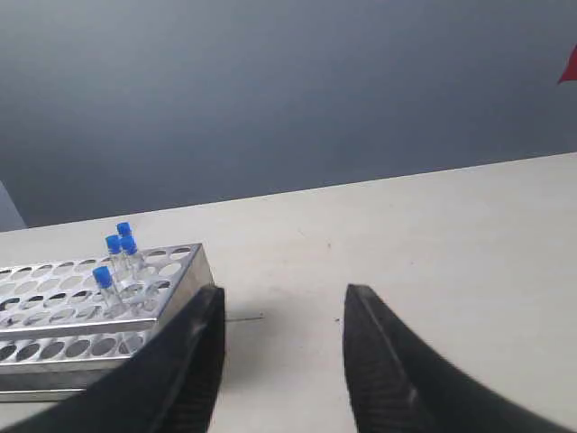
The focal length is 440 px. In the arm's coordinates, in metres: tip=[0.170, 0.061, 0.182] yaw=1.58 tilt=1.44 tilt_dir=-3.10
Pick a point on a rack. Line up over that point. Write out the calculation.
Rack: at (91, 316)
Where the gripper would land: below the picture
Error right in the picture ≈ -0.196 m
Error up in the picture ≈ 0.190 m
Picture right, in the arm's axes = (cos(yaw), sin(yaw)) = (cos(1.58), sin(1.58)) = (-0.009, 1.000)
Picture up, in the arm's axes = (-sin(yaw), cos(yaw)) = (-1.000, -0.009)
Move = error right × picture right + error up × picture up = -0.196 × (-0.009, 1.000) + 0.190 × (-1.000, -0.009) = (-0.188, -0.198) m
Target = tip + move = (0.170, 0.061) + (-0.188, -0.198) = (-0.018, -0.137) m
Distance to move = √((-0.188)² + (-0.198)²) = 0.273 m
Lined up already (within 0.02 m)? 0.273 ≥ 0.02, so no
